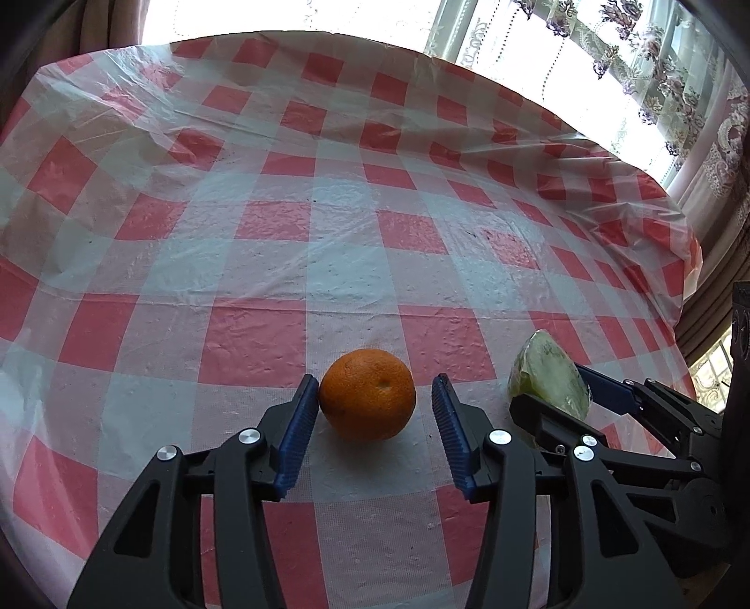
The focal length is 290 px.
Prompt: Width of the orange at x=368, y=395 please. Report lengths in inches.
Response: 1.6 in

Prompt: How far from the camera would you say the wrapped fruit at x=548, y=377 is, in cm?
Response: 13.0 cm

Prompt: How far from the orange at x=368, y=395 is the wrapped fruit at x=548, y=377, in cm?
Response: 9.6 cm

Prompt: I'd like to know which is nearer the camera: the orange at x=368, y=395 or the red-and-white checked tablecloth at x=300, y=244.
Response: The orange

